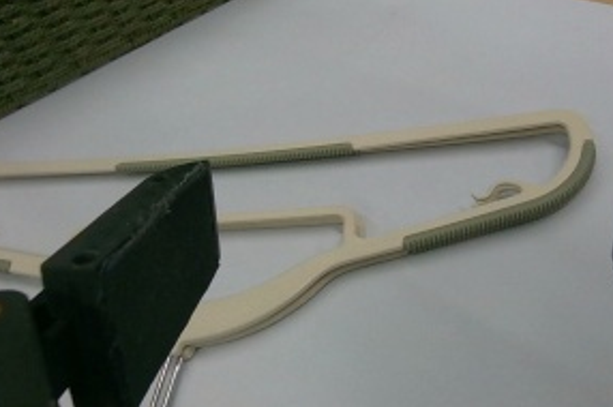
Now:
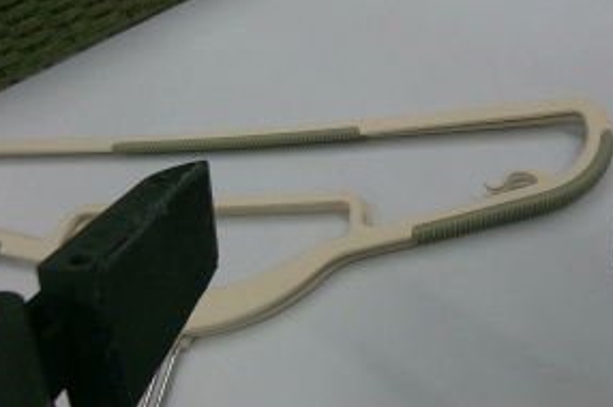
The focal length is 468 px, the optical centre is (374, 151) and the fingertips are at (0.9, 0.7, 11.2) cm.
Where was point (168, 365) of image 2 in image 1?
[172, 374]
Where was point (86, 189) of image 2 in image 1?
[93, 208]
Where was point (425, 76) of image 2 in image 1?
[415, 92]
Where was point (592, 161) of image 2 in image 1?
[574, 170]
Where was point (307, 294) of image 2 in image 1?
[303, 304]
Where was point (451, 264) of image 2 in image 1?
[441, 272]
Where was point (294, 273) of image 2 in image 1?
[290, 284]
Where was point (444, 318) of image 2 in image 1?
[435, 323]
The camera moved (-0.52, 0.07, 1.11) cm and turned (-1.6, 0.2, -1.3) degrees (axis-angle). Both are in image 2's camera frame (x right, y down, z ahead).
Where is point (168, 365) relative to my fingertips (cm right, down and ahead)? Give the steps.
In image 1: (172, 374)
Lens distortion: small
With the camera's turn undone = (172, 374) rotated by (1.6, -0.2, 1.3) degrees = (168, 354)
Parallax in y = 354 - 365 = -11 px
Pixels from centre = 354 - 151 = 203 px
Depth = (focal length * move down - pixels from centre * move ahead) / parallax = (468 * 0.07 - 203 * 1.11) / (-11) = (32.76 - 225.33) / (-11) = -192.57 / (-11) = 17.5 cm
Right of the camera = (x - centre x) * depth / focal length = (168 - 374) * 17.5 / 468 = -7.7 cm
Down from the camera = (y - centre y) * depth / focal length = (365 - 151) * 17.5 / 468 = 8.0 cm
Offset = (right, down, depth) - fingertips = (-7.7, 8.0, 17.5) - (0.9, 0.7, 11.2) = (-8.6, 7.3, 6.3) cm
Between the fingers? no
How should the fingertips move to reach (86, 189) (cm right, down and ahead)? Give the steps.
In image 1: (93, 208)
Lens distortion: small
With the camera's turn undone = (93, 208) rotated by (1.6, -0.2, 1.3) degrees = (90, 188)
Parallax in x = 90 - 86 = 4 px, too small to triangulate
Depth ≈ 26.0 cm
Right of the camera = (x - centre x) * depth / focal length = (86 - 374) * 26.0 / 468 = -16.0 cm
Down from the camera = (y - centre y) * depth / focal length = (189 - 151) * 26.0 / 468 = 2.1 cm
Offset = (right, down, depth) - fingertips = (-16.0, 2.1, 26.0) - (0.9, 0.7, 11.2) = (-16.9, 1.4, 14.8) cm
Between the fingers? no
